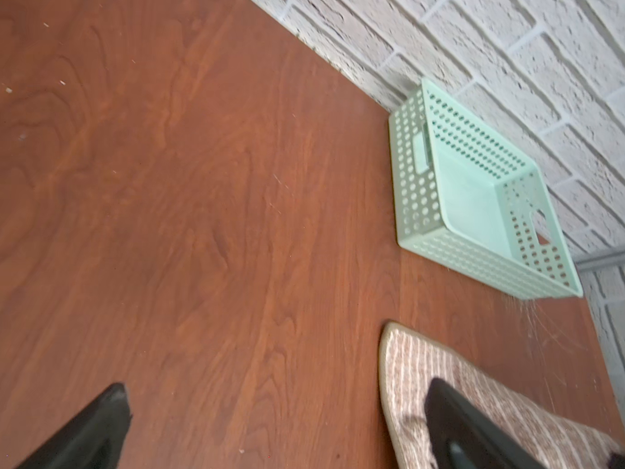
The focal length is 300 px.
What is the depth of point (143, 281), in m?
0.251
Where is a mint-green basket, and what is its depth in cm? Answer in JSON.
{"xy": [471, 193], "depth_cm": 57.4}
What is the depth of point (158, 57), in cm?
33.7
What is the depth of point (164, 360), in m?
0.238
